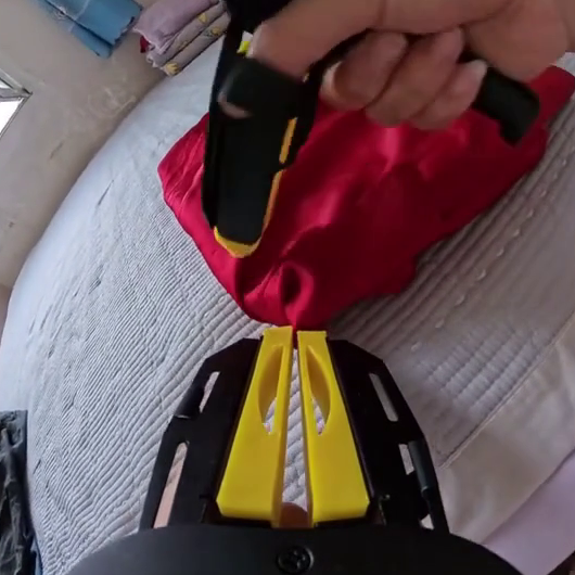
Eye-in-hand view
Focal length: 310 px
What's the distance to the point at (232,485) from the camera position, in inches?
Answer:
about 2.4 in
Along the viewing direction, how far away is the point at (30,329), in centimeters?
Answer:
about 92.4 cm
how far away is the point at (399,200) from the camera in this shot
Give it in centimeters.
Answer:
about 19.7 cm
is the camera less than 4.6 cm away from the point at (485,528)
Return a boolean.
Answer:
false
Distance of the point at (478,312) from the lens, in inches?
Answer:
about 6.7 in
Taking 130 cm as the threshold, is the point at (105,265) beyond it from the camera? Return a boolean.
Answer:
false
